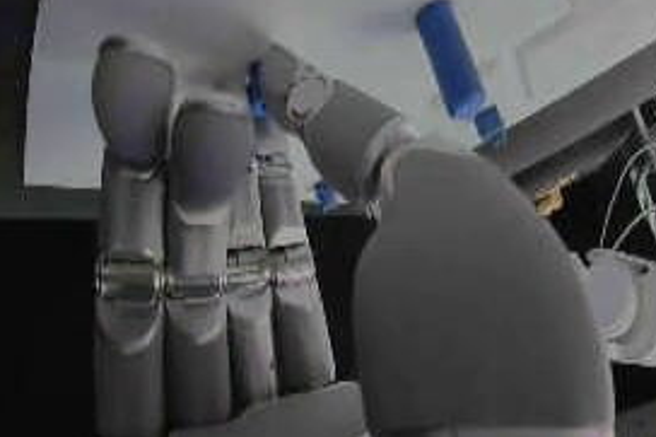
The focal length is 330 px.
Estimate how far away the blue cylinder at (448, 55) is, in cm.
11.1
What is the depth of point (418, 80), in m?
0.19
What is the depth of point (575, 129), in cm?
47.4
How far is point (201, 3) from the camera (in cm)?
9.5
